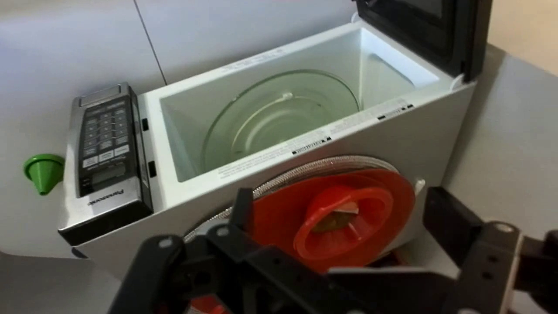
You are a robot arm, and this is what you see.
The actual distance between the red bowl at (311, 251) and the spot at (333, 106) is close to 350 mm.
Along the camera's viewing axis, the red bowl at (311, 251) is 448 mm out.
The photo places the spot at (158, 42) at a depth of 536 mm.
